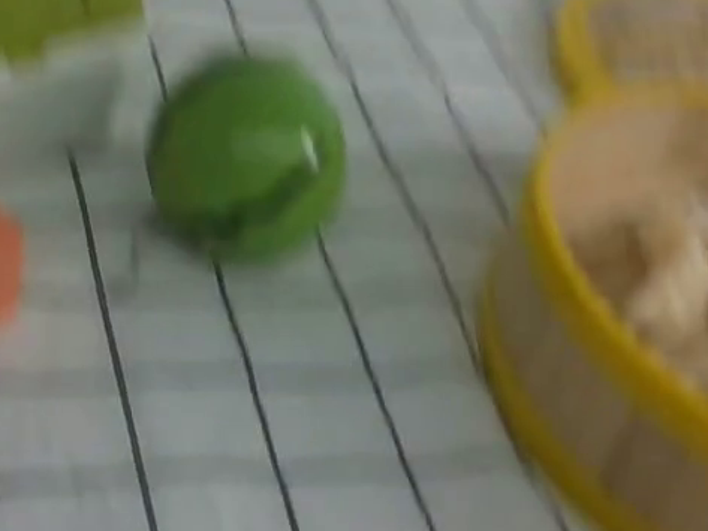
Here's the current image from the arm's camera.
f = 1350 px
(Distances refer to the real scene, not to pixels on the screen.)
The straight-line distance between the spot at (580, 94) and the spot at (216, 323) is 25 centimeters.
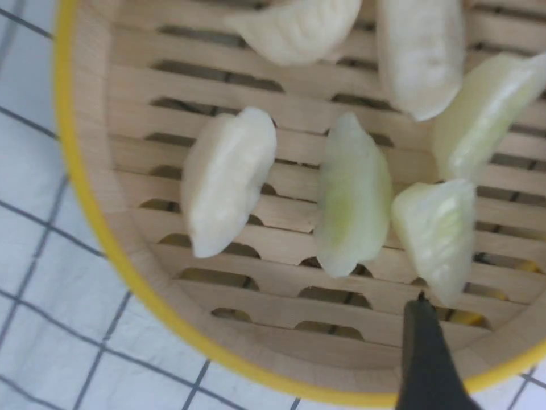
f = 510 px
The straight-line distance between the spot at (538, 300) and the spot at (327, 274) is 8 centimeters.
